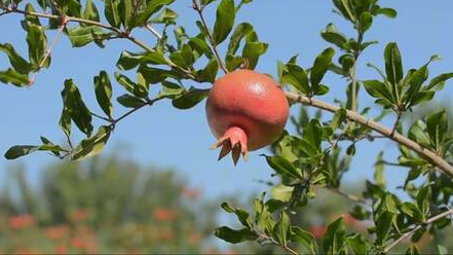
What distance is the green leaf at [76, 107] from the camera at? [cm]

About 118.3 cm from the camera.

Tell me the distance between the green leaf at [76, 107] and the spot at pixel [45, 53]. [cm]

Looks like 7.8 cm.

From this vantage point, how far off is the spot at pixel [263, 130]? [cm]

The depth is 108.5 cm.

